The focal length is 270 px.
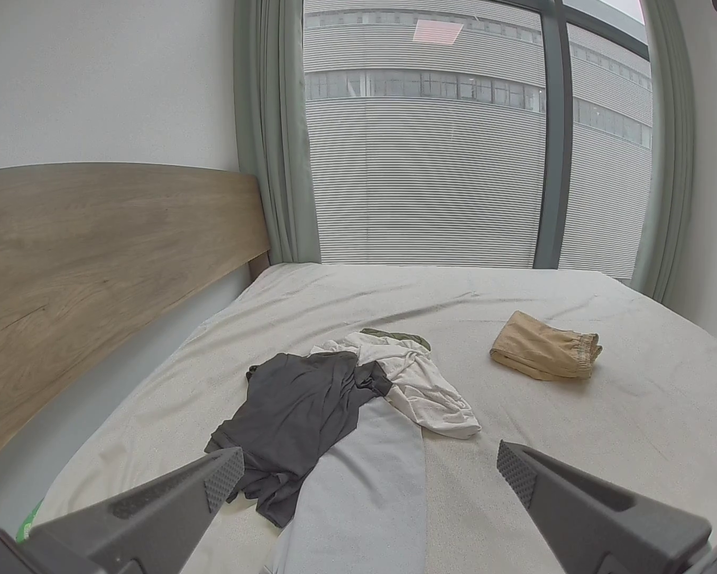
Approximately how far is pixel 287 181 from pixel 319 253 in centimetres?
40.4

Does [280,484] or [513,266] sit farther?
[513,266]

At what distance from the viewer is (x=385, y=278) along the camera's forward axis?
1.181 metres

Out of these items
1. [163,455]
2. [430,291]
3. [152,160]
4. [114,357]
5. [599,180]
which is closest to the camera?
[163,455]

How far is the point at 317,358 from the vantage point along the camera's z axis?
1.786 feet

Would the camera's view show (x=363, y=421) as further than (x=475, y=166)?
No

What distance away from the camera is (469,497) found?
284 millimetres

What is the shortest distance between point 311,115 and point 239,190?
609mm

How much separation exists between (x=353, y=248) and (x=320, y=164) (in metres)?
0.499

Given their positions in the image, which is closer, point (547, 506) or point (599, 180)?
point (547, 506)

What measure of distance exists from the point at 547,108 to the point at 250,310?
187.7 centimetres

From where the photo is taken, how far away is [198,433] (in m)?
0.380

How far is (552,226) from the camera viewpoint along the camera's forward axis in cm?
136.5

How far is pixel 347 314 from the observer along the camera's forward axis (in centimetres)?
81.7

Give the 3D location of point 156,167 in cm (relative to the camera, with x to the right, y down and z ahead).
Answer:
(-55.1, -33.6, 62.2)

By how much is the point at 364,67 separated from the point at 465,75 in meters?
0.543

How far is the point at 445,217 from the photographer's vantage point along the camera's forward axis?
1.487 meters

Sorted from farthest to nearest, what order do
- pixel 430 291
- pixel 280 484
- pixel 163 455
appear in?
1. pixel 430 291
2. pixel 163 455
3. pixel 280 484

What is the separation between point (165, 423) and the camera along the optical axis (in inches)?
15.30

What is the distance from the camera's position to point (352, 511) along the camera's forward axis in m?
0.260

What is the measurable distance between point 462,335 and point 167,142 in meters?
1.082

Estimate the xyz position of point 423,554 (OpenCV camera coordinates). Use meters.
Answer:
(0.071, 0.289, 0.210)

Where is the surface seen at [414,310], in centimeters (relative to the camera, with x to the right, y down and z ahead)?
(17.1, 7.0, 82.9)
